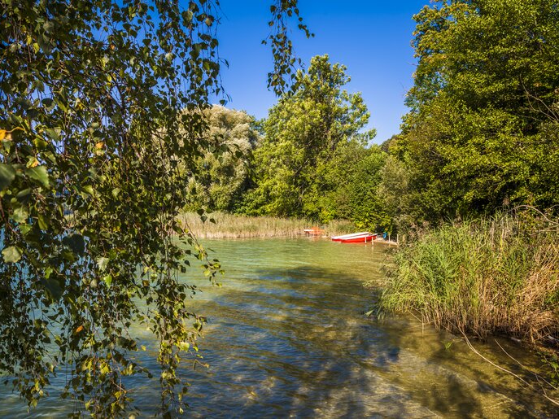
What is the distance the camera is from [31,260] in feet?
5.10

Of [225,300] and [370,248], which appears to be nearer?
[225,300]

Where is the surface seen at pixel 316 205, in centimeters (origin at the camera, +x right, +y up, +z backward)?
(345, 38, -3742)

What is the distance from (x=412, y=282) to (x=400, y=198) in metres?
13.5

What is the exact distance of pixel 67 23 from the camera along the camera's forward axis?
2112 mm

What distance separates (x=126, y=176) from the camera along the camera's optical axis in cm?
275

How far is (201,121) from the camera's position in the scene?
323cm

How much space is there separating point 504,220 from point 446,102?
848 centimetres

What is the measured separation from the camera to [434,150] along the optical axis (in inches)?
688

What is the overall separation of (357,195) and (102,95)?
101 ft

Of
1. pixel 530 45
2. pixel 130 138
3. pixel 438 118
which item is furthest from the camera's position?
pixel 438 118

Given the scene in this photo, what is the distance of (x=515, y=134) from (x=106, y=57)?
14522 millimetres

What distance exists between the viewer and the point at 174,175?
3311mm

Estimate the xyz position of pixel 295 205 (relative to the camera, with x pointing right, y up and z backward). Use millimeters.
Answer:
(1640, 406, -39782)

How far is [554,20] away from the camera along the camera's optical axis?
44.5ft

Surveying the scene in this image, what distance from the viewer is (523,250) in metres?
7.70

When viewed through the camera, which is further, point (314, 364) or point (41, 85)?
point (314, 364)

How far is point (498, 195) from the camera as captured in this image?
1525cm

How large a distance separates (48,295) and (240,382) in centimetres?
492

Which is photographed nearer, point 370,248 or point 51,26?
point 51,26

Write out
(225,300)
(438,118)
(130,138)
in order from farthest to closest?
(438,118) > (225,300) > (130,138)

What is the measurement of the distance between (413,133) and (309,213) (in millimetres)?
18812

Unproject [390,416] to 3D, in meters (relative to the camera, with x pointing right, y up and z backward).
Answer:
(1.44, -2.68, -5.14)
